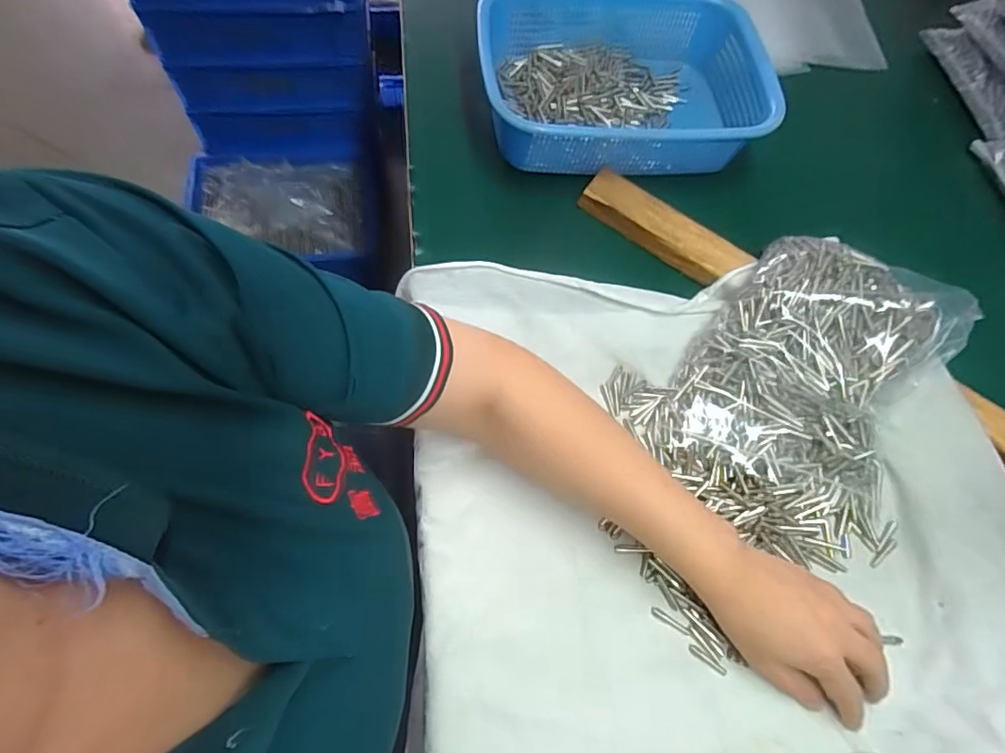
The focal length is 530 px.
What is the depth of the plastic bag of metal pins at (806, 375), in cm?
44.6
